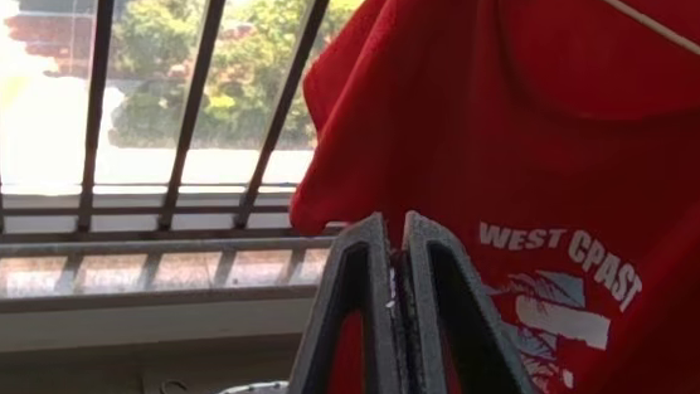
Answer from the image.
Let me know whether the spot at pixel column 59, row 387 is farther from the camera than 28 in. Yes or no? yes
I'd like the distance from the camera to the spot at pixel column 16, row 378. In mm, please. around 1387 mm
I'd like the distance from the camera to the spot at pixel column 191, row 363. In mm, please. around 1489 mm
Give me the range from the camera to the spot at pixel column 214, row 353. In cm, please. around 150.6 cm
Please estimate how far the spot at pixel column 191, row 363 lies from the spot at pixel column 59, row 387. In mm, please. around 237 mm
